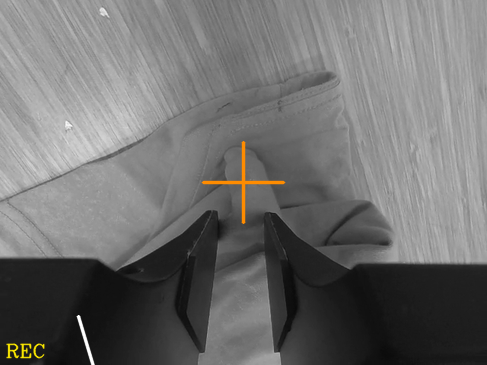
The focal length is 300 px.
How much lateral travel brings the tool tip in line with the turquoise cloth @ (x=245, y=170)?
Right 3 millimetres.
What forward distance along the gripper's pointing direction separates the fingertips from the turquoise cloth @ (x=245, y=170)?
22 millimetres.
